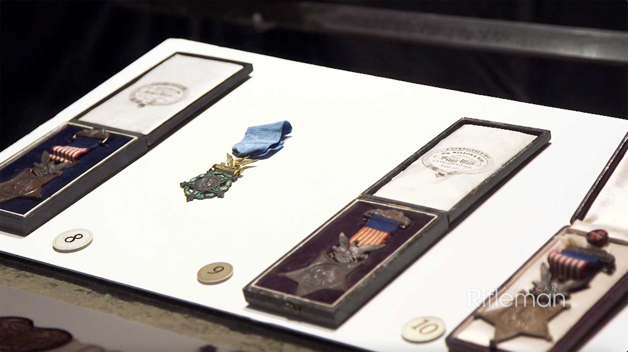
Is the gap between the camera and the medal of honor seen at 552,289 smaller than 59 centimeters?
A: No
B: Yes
A
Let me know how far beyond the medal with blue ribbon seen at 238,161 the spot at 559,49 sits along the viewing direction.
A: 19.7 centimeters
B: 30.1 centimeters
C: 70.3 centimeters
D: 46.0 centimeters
B
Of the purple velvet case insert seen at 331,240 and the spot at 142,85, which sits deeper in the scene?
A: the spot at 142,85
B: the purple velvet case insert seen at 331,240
A
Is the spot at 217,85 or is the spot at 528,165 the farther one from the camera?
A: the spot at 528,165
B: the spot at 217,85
B
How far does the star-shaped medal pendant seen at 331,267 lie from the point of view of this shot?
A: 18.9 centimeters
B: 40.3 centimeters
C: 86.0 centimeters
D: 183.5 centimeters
C
